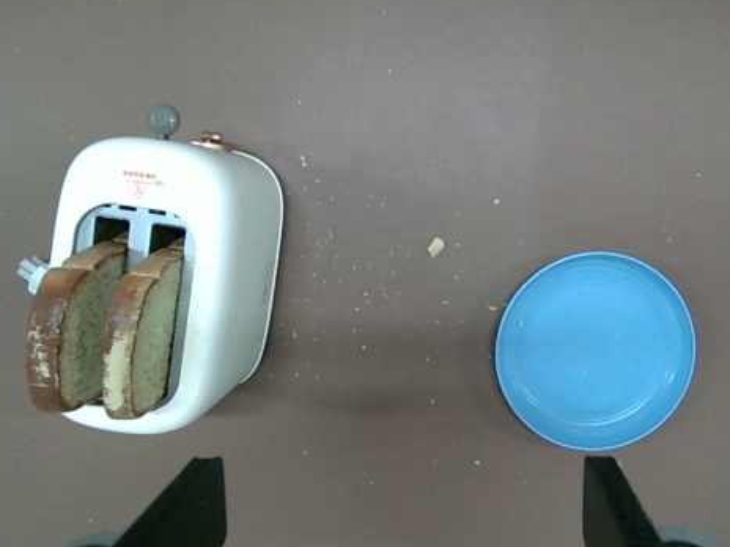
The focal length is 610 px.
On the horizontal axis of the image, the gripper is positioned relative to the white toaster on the right.
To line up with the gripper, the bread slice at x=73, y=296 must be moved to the right in this image.
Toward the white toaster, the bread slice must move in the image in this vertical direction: up.
